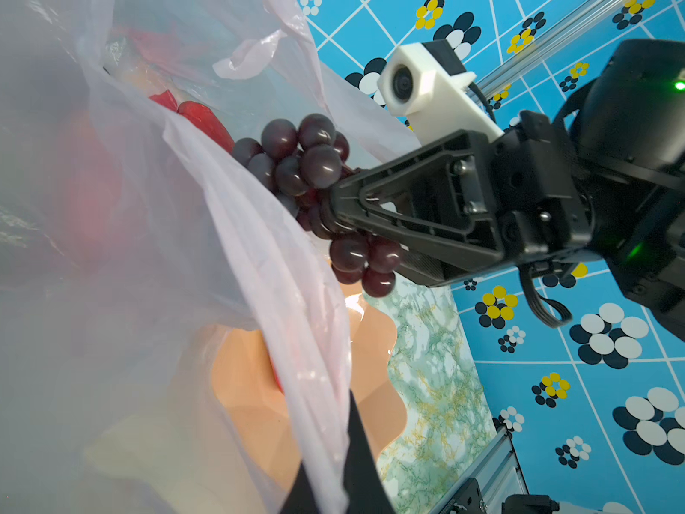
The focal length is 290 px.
[request] How far is the surface at <436, 445> from me, looking through this camera (m)? Reply in plain English.
[reply] About 0.479 m.
[request] What's nearer the camera in this picture, the surface at <278, 427> or the surface at <395, 457>? Reply in plain English.
[reply] The surface at <278, 427> is the nearer one.
[request] Does the surface at <593, 113> fall at a range of less than 0.1 m from the camera?
[reply] no
[request] depth check: the surface at <419, 166> beyond the surface at <609, 459>?
[reply] no
[request] What distance separates the surface at <399, 40> from the camera (m)? Reply in plain English.
[reply] Depth: 0.576 m.
